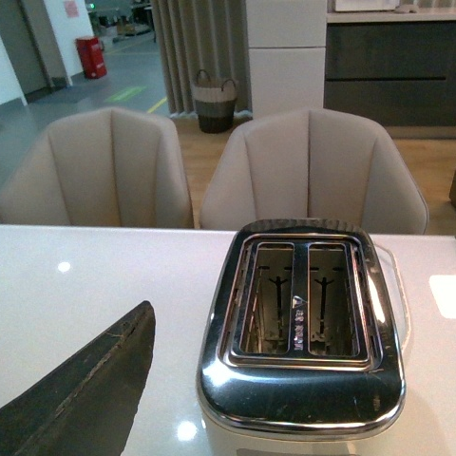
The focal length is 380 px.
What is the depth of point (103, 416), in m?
0.075
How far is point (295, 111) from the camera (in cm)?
89.1
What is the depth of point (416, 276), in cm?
64.6
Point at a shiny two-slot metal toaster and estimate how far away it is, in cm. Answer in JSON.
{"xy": [300, 370], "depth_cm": 26.8}
